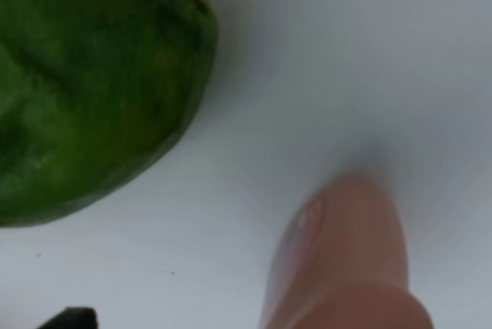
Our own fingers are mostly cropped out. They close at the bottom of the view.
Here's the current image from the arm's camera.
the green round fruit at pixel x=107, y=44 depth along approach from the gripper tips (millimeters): 28
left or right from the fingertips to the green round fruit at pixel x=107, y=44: left
